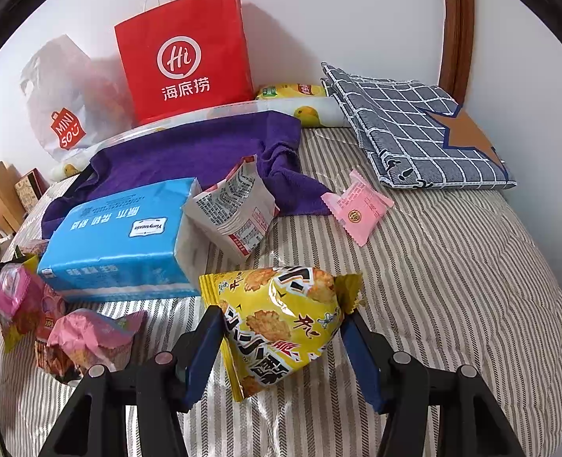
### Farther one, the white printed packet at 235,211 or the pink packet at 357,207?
the pink packet

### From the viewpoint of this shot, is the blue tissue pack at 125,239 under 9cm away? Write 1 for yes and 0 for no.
0

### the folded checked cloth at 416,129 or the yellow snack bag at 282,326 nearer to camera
the yellow snack bag

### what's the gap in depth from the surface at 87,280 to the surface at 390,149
10.6cm

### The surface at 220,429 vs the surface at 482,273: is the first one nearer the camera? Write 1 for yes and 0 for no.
1

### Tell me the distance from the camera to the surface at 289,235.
21.1cm

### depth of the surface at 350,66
43.4cm

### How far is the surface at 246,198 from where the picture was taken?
18.2cm

